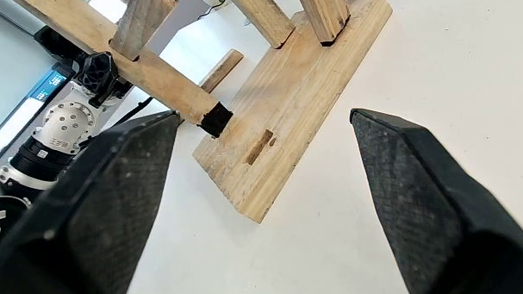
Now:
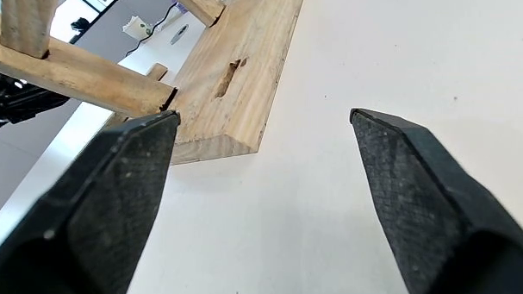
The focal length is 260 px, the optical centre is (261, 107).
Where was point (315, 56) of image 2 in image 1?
[400, 105]
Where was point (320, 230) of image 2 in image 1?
[382, 277]
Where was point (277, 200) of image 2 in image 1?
[347, 236]
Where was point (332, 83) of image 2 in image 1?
hidden
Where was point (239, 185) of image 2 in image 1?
[313, 209]
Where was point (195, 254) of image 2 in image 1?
[272, 252]
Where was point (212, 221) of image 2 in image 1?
[287, 230]
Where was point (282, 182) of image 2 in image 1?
[353, 221]
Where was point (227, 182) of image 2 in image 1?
[301, 201]
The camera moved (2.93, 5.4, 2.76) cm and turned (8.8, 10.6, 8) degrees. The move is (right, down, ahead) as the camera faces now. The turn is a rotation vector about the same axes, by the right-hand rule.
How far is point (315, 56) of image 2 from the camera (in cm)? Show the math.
Same point in image 1: (400, 105)
Lens distortion: small
With the camera's turn undone = (400, 105) rotated by (-8.8, -10.6, -8) degrees = (345, 129)
Disparity in y = 129 - 56 = 73 px
Pixels from centre = 129 - 107 = 22 px
Depth = (focal length · move down - pixels from centre · move ahead) / disparity = (260 · 5.4 - 22 · 2.76) / 73 = (1404 - 60.72) / 73 = 1343.28 / 73 = 18.4 cm
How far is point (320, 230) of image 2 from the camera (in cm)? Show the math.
Same point in image 1: (382, 277)
Lens distortion: small
With the camera's turn undone = (382, 277) rotated by (-8.8, -10.6, -8) degrees = (363, 307)
Disparity in y = 307 - 230 = 77 px
Pixels from centre = 307 - 107 = 200 px
Depth = (focal length · move down - pixels from centre · move ahead) / disparity = (260 · 5.4 - 200 · 2.76) / 77 = (1404 - 552) / 77 = 852 / 77 = 11.1 cm
